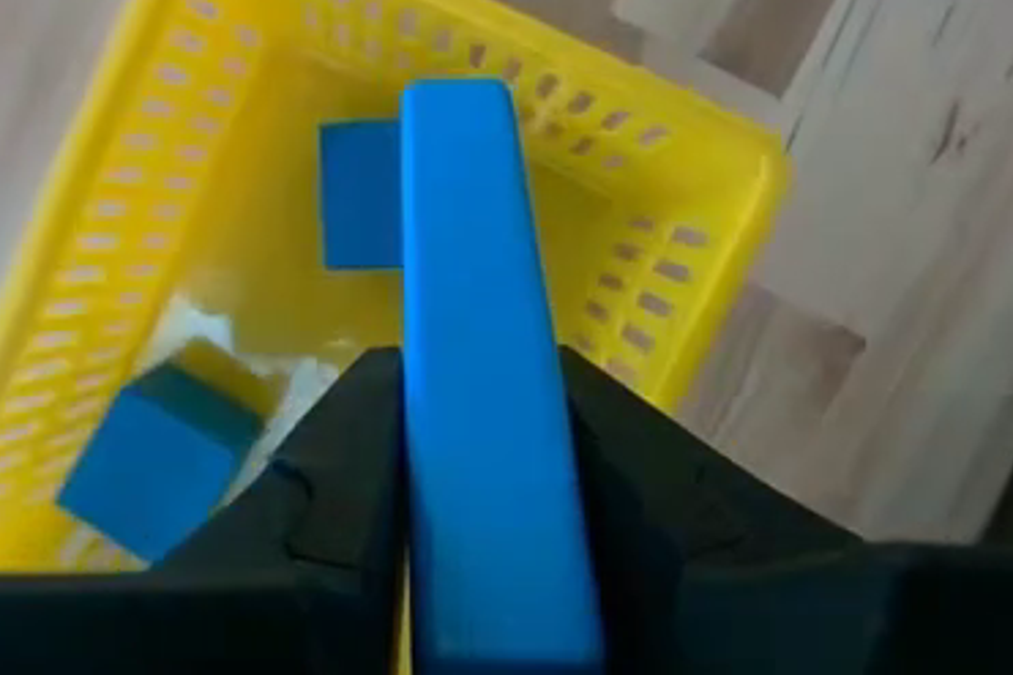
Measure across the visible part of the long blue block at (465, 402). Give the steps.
Actual size ≈ 1.5 cm
Edges: (401, 406), (567, 398)
Size in the image = √((567 - 401)² + (406 - 398)²) = 166 px
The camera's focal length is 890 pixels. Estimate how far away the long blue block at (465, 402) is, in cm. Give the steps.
Distance = focal length · actual size / size in the image = 890 · 1.5 / 166 = 8.0 cm
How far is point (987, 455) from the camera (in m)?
0.205
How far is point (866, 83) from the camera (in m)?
0.201
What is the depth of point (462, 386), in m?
0.082
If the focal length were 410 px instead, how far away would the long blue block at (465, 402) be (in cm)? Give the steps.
Distance = focal length · actual size / size in the image = 410 · 1.5 / 166 = 3.7 cm
